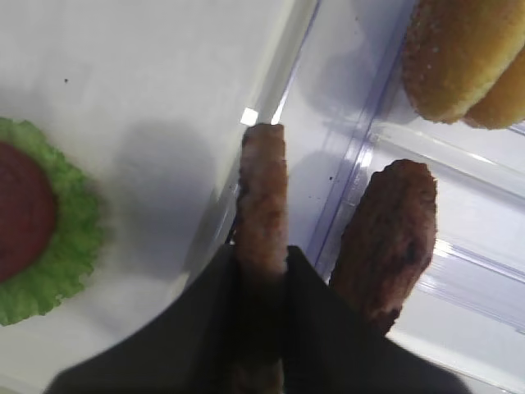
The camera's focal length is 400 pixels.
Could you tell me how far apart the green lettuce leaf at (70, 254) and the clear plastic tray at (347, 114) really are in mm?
About 180 millimetres.

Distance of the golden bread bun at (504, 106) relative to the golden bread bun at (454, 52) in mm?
About 38 millimetres.

